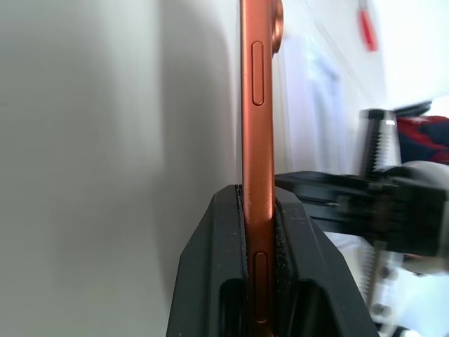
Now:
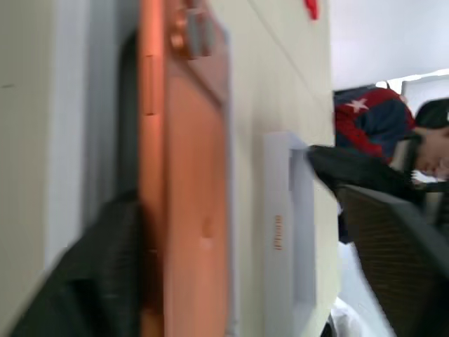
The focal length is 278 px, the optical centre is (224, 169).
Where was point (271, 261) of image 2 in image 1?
hidden
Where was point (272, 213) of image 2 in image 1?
hidden
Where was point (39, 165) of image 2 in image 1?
[281, 136]
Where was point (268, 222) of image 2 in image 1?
hidden
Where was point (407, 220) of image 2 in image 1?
on the gripper
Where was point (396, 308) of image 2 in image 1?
on the gripper
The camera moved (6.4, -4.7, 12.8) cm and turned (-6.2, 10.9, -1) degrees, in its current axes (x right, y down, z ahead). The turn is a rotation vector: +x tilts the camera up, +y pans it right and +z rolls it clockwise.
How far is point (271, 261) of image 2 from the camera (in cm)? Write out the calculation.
Match in image 1: hidden, so can't triangulate
Depth by eye ≈ 26.1 cm
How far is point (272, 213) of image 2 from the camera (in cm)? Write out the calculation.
Match in image 1: hidden, so can't triangulate
Depth by eye ≈ 26.5 cm
